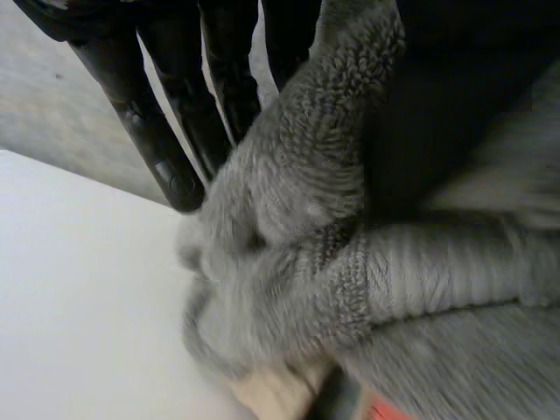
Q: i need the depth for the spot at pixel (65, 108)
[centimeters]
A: 46.6
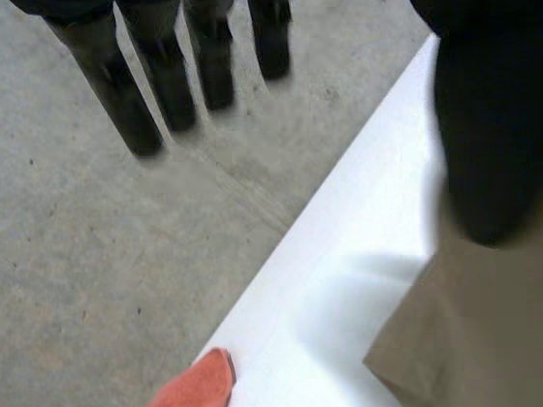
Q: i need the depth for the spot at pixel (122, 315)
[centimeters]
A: 49.3
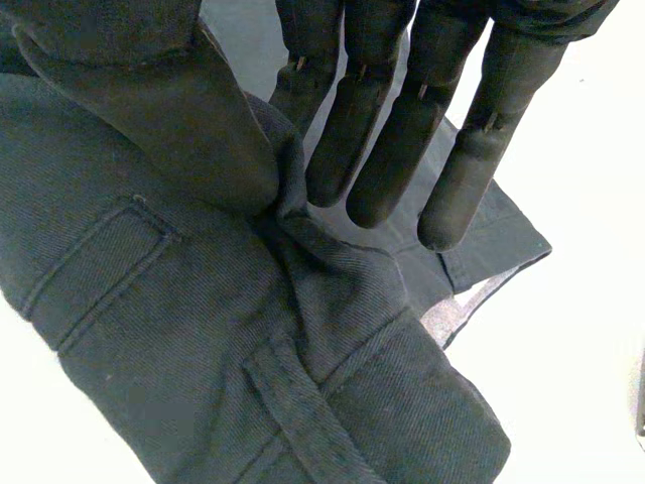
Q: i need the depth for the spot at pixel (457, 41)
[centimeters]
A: 11.0
